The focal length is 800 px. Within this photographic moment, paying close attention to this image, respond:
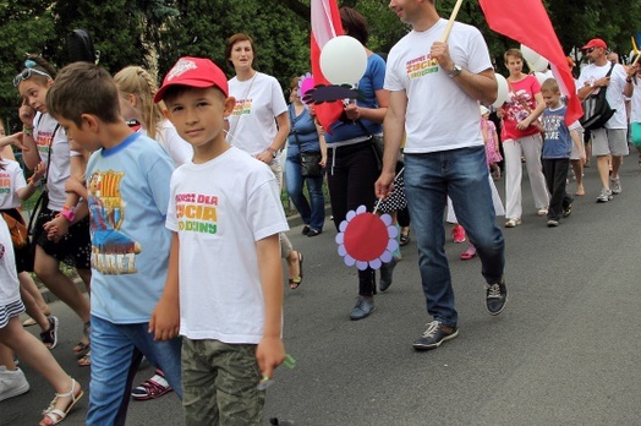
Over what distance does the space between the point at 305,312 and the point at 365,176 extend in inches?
45.5

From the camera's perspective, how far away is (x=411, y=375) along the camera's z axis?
4347 mm

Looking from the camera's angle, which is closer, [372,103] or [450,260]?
[372,103]

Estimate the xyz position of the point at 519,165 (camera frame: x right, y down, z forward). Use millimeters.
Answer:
(2243, -531, 8987)

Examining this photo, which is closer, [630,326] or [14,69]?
[630,326]

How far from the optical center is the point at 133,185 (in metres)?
3.12

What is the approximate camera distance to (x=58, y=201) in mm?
5043

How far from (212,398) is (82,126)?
1.16 metres

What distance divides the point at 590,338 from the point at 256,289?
8.90 feet

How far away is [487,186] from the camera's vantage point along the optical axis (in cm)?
470

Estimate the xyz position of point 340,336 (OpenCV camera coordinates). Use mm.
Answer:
(133, 801, 5250)

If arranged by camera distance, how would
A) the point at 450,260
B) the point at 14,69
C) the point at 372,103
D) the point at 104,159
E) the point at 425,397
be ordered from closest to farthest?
the point at 104,159, the point at 425,397, the point at 372,103, the point at 450,260, the point at 14,69

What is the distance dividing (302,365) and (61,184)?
6.08 ft

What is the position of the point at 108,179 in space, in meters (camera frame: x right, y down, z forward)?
(-0.82, -0.13, 3.16)

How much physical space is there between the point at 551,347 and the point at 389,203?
203cm

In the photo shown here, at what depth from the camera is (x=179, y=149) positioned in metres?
4.39

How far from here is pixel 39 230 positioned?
501 cm

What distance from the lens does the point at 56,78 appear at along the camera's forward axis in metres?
3.23

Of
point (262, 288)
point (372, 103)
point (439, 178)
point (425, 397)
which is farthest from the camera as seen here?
point (372, 103)

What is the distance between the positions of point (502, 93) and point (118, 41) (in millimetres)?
14613

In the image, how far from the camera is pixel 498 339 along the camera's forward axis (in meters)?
4.82

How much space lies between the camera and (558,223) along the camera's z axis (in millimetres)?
8834

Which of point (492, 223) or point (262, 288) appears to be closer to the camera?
point (262, 288)
